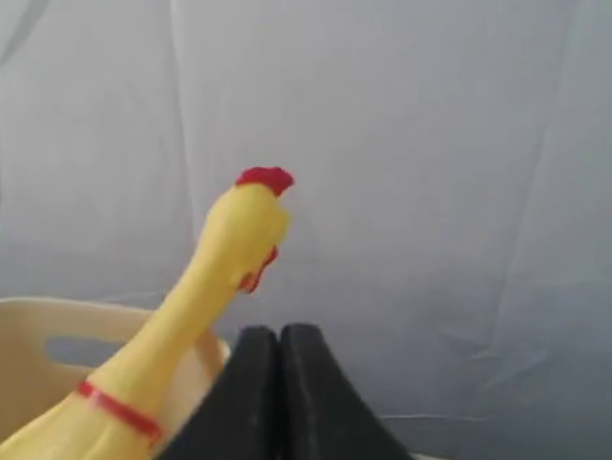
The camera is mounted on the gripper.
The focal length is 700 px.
Depth order question: does pixel (267, 202) come after pixel (244, 140) going away from the camera?
Answer: no
Which is nearer to us in this shot, pixel (430, 166) or pixel (472, 326)?
Answer: pixel (430, 166)
So how far away from us is pixel (318, 337) in this picture (centimetres)?
Answer: about 11.0 centimetres
Can you tell how far pixel (53, 330) is from the camera (centimetres)?
Answer: about 41.4 centimetres
Say the depth of pixel (597, 280). Use centimetres.
Answer: about 51.7 centimetres
Please determine how far apart pixel (430, 166) and pixel (267, 202) are. Use centimetres.
Answer: about 15.5 centimetres
